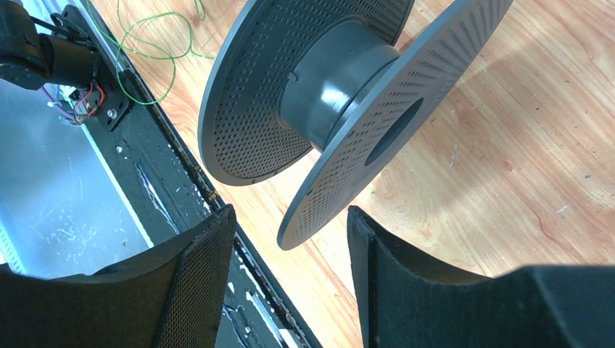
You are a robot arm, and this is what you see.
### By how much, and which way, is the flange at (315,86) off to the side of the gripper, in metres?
0.011 metres to the right.

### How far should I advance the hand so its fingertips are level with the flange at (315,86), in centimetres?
5.7 centimetres.

